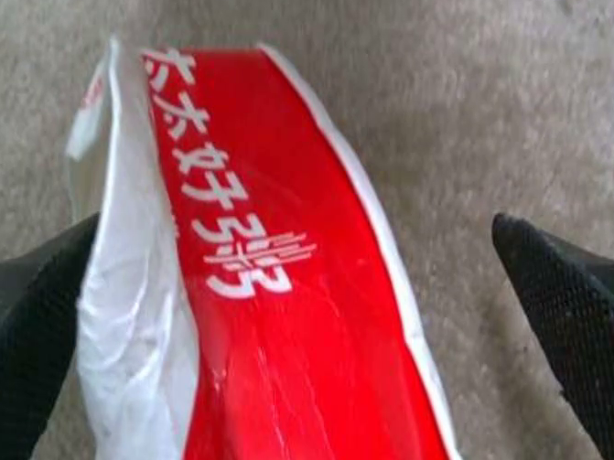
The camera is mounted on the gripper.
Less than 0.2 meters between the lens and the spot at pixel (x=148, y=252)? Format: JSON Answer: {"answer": true}
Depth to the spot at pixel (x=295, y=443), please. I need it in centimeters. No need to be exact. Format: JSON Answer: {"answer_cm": 10}
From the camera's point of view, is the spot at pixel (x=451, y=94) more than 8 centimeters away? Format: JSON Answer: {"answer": true}
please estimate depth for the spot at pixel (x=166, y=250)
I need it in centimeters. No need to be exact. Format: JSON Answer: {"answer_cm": 10}
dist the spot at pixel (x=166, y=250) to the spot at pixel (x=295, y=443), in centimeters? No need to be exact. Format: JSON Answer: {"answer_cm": 4}
